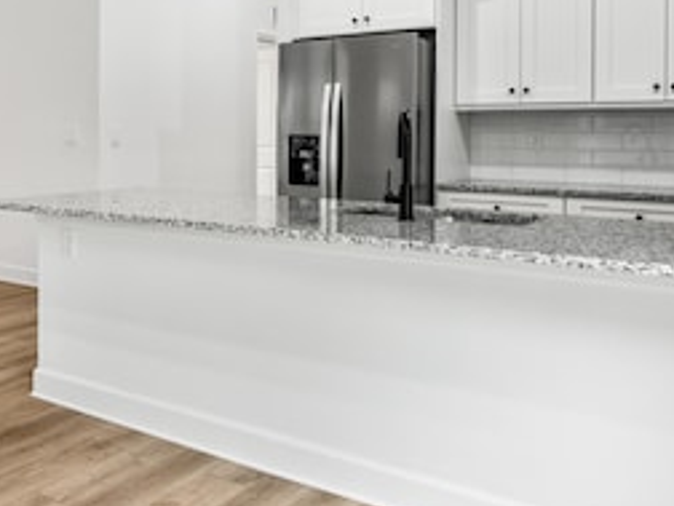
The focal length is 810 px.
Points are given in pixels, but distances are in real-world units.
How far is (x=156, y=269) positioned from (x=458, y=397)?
3.90ft

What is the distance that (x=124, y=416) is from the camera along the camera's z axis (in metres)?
3.24

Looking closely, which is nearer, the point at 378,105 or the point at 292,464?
the point at 292,464

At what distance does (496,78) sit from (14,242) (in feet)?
11.7

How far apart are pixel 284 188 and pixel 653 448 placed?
297 cm

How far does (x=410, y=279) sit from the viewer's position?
8.74ft

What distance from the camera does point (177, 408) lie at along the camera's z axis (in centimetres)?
313

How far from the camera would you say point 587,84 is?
4.60 m

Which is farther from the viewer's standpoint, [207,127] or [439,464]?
[207,127]

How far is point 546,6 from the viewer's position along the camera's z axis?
4634 mm

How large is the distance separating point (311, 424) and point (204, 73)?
403 centimetres

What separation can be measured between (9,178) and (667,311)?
4.87 metres

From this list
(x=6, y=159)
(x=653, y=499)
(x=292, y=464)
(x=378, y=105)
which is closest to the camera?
(x=653, y=499)

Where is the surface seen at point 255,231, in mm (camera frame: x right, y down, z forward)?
(-256, -68, 2491)

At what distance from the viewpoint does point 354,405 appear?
9.20 feet

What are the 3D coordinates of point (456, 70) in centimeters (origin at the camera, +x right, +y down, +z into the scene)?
(65, -106, 488)

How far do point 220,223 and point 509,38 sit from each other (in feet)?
8.99

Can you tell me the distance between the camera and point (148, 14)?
18.6 ft

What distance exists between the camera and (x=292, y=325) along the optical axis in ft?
9.42

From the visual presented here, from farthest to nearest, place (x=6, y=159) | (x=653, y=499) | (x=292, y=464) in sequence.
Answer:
1. (x=6, y=159)
2. (x=292, y=464)
3. (x=653, y=499)

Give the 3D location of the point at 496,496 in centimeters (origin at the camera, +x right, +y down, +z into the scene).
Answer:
(42, 69, 262)

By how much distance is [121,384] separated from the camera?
3.26 metres

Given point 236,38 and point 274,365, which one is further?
point 236,38
